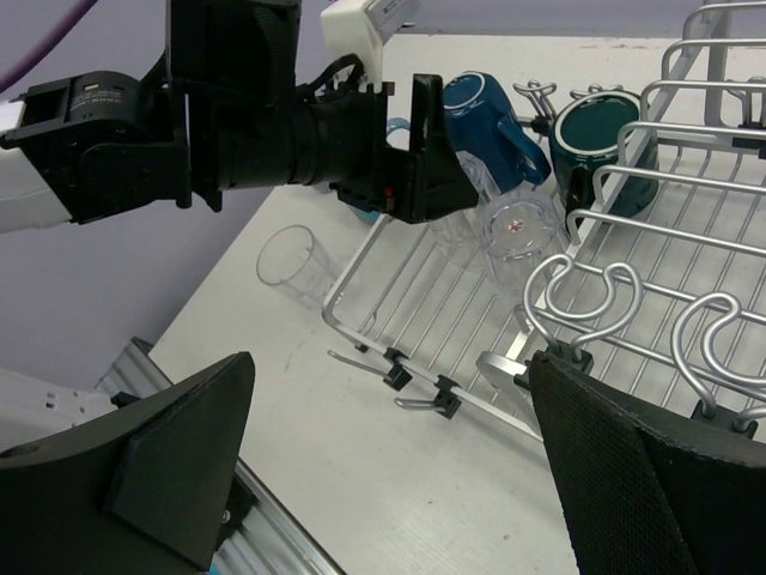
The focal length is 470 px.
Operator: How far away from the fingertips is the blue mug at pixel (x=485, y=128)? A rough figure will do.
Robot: I estimate 0.34 meters.
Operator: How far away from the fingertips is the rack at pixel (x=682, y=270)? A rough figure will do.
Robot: I estimate 0.39 meters.
